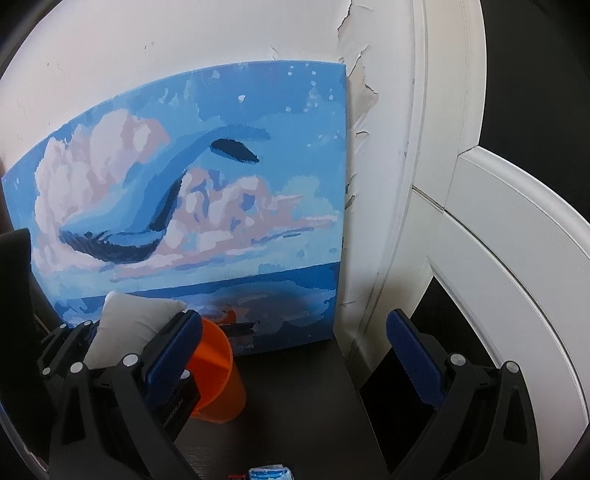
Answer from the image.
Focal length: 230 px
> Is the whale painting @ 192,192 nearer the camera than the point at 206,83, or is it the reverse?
The point at 206,83
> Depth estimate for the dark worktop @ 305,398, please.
28.9 cm
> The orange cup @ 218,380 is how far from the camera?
29.7 cm
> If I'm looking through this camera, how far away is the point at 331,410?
27.1 cm
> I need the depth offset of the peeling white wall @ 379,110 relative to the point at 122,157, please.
5.1 cm
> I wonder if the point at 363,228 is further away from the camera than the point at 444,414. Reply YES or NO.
YES
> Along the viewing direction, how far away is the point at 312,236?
25.2 cm
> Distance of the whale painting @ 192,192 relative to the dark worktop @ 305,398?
31.5 cm
